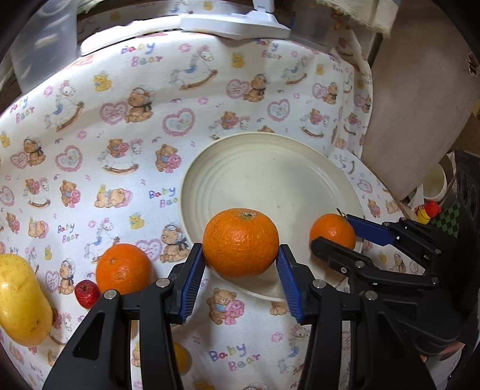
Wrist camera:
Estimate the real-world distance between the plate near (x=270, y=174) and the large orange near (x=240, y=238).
13.1 cm

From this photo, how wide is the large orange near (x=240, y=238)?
4.5 cm

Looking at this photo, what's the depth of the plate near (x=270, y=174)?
21.2 cm

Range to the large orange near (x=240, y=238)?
9.7 cm

